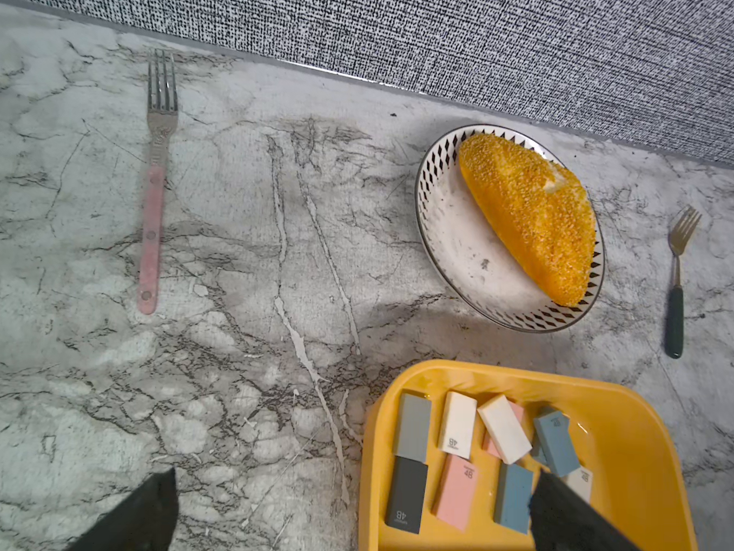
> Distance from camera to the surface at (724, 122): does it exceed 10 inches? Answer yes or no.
Yes.
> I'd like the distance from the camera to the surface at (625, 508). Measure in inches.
11.5
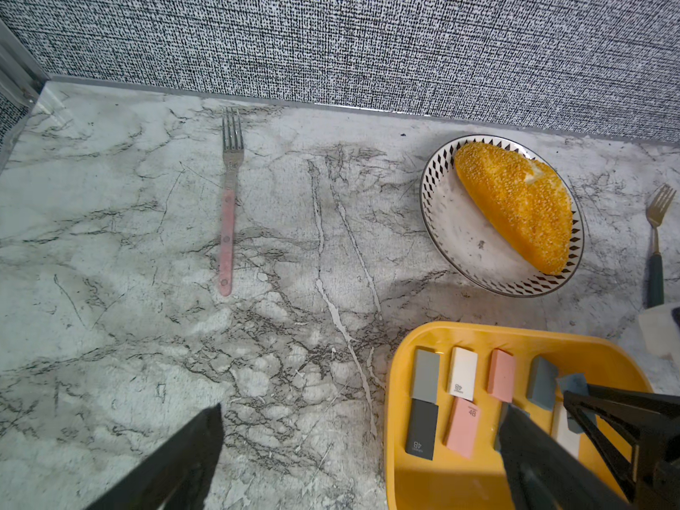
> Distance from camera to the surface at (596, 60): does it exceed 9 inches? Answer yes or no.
Yes.
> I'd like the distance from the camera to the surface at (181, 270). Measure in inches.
12.1
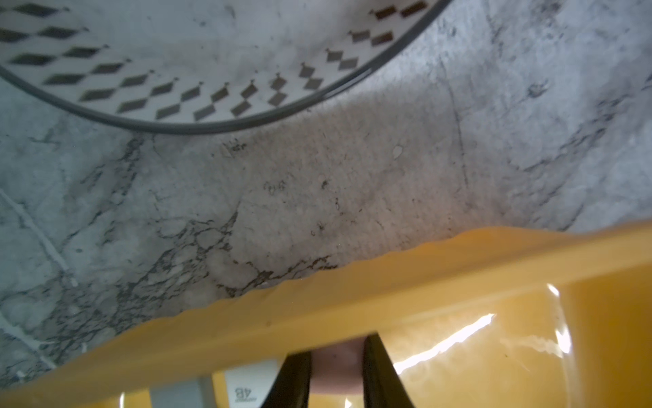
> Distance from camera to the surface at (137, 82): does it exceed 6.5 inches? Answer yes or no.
No.
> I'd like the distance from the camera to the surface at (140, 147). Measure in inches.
4.0
